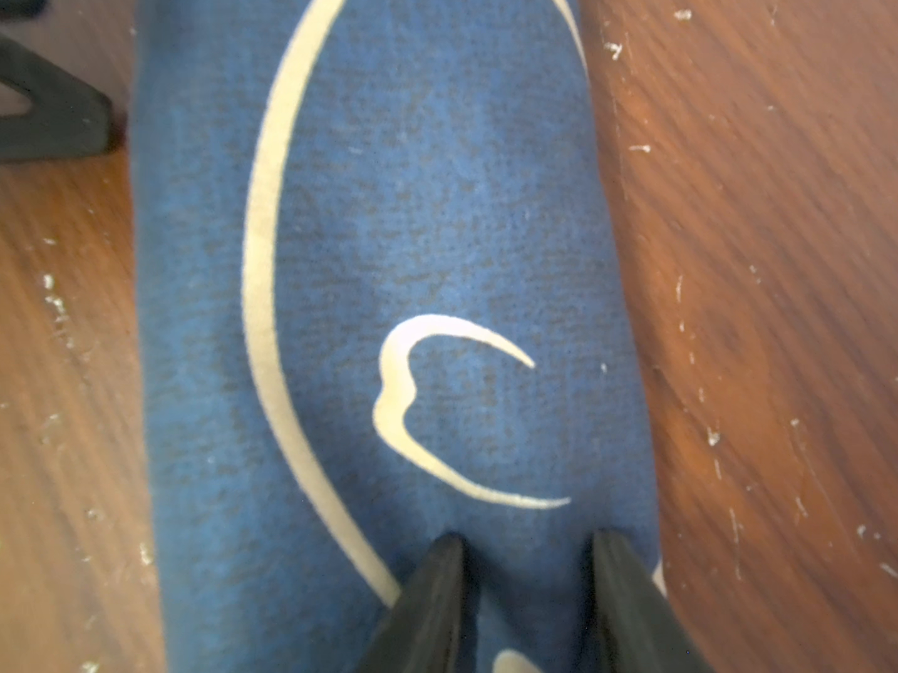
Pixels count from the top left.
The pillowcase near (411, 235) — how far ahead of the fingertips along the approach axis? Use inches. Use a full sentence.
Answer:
The approach-axis offset between the TCP and the pillowcase near (411, 235) is 1.0 in.
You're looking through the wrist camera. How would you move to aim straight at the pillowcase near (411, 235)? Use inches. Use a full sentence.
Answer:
The lateral and vertical move bringing the gripper in line with the pillowcase near (411, 235) is 1.0 in left and 2.5 in up.
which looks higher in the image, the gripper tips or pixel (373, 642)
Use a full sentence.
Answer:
The gripper tips are higher in the image.
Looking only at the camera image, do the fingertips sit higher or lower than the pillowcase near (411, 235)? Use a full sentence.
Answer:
The fingertips are lower in the camera image.
